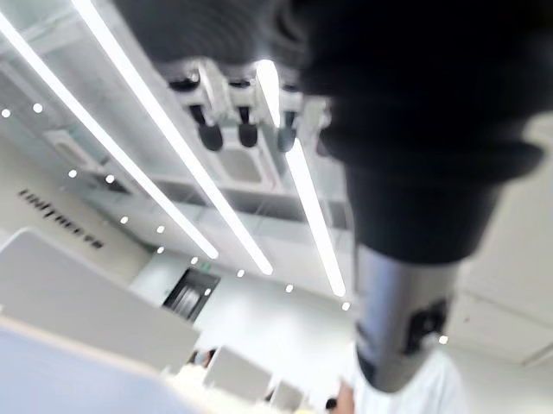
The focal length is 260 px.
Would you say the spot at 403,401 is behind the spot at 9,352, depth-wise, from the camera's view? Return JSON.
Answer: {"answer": true}
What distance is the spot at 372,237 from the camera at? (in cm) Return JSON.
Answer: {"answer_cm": 8.6}
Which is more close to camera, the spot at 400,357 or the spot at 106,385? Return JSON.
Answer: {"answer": "spot at 400,357"}
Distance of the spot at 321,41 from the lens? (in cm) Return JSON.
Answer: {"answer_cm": 5.3}
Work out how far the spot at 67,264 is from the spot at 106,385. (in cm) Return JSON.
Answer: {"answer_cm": 82.8}
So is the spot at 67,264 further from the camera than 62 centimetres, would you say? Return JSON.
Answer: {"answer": true}
